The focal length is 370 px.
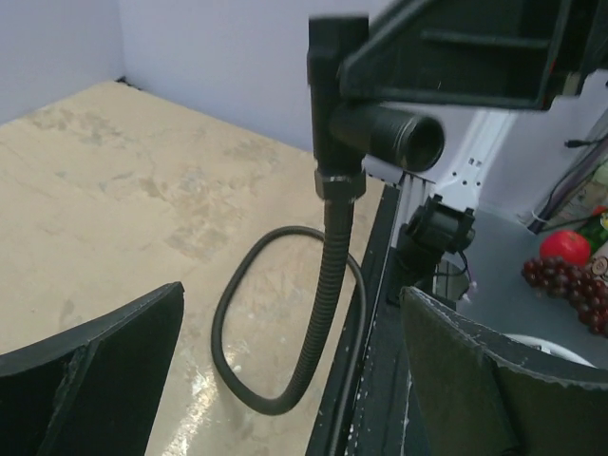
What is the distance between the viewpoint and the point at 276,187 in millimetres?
720

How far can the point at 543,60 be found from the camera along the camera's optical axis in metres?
0.139

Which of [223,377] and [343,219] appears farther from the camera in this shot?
[223,377]

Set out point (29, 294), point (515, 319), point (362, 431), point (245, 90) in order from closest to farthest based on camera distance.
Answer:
point (362, 431), point (29, 294), point (515, 319), point (245, 90)

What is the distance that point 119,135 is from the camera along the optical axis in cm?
72.9

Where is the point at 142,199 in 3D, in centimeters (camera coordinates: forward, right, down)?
(61.6, -28.1, -5.3)

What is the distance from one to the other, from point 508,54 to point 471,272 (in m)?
0.571

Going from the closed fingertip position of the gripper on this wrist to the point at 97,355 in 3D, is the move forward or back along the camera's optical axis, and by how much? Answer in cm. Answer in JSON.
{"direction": "back", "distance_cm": 6.1}

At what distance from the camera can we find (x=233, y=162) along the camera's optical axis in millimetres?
746

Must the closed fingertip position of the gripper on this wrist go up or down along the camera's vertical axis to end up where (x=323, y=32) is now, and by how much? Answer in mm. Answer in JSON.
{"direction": "up", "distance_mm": 100}

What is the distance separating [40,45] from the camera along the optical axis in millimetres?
695

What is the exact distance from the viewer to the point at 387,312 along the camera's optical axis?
0.558 meters

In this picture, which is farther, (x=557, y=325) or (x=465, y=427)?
(x=557, y=325)

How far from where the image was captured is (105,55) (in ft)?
2.782

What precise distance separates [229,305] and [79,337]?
16.98 inches

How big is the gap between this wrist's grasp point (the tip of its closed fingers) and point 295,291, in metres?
0.409

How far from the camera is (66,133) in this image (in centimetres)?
69.7

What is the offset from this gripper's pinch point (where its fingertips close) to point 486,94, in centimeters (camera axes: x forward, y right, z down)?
(0.4, 8.2, -8.1)

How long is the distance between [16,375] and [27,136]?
0.785m

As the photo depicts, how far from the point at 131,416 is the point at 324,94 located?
0.421 feet

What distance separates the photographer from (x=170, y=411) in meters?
0.397

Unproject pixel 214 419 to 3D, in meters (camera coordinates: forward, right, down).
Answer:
(0.401, -0.105, 0.206)

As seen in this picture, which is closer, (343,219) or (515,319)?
(343,219)

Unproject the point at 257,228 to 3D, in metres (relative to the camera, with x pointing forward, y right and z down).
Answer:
(0.628, -0.088, -0.004)

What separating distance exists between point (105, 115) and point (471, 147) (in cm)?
71.1

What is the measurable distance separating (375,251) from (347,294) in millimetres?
120

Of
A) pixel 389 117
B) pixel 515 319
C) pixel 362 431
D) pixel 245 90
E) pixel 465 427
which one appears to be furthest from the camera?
pixel 245 90
